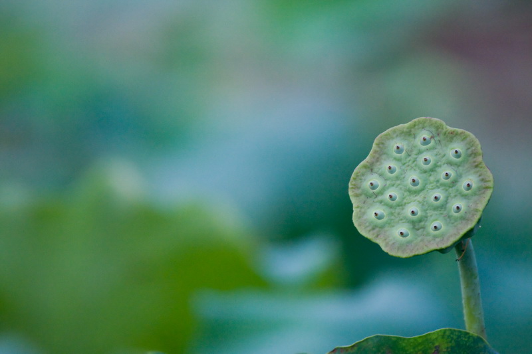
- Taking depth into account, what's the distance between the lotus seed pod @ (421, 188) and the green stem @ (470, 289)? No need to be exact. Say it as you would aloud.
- Eight centimetres.
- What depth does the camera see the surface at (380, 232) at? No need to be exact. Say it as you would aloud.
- Forty-seven centimetres.
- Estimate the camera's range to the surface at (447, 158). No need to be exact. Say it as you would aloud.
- Forty-seven centimetres.
